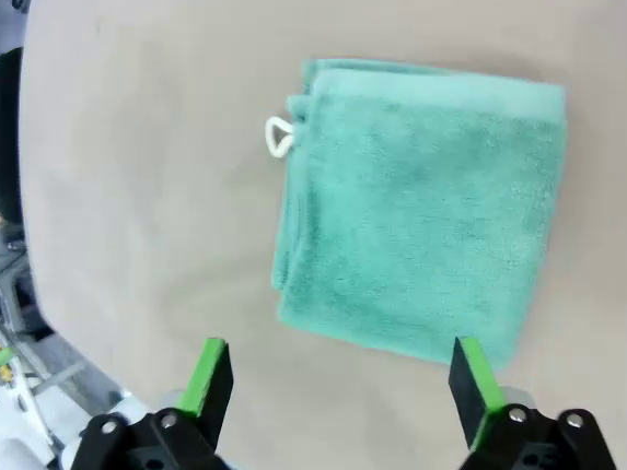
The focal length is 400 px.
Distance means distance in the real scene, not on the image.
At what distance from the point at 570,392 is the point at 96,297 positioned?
546 millimetres

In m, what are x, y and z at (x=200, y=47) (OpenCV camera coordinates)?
(-0.096, -0.158, 0.301)

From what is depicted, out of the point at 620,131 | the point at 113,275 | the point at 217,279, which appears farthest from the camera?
the point at 113,275

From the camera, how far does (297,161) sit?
268mm

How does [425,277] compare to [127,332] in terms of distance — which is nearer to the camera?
[425,277]

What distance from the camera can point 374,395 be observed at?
12.06 inches

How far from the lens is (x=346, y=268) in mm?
263

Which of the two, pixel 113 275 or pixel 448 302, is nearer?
pixel 448 302

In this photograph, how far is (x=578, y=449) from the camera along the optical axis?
69 mm

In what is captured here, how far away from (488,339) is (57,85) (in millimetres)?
559

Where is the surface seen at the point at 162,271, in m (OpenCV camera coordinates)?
(-0.158, 0.038, 0.393)

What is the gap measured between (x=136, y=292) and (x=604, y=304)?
45.4 centimetres

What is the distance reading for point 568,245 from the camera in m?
0.211

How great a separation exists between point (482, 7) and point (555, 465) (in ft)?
0.779

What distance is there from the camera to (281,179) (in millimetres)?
296

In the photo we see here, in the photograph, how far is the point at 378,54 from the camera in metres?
0.238

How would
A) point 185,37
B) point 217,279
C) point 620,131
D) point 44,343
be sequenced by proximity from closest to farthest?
point 620,131, point 185,37, point 217,279, point 44,343

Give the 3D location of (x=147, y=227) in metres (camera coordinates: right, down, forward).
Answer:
(-0.173, -0.008, 0.388)

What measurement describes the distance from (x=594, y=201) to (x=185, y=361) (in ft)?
1.368

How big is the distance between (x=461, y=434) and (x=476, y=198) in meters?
0.197

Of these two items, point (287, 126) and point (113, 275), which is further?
point (113, 275)

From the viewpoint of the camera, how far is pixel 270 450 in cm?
39.2

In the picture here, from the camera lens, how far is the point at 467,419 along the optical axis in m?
0.106
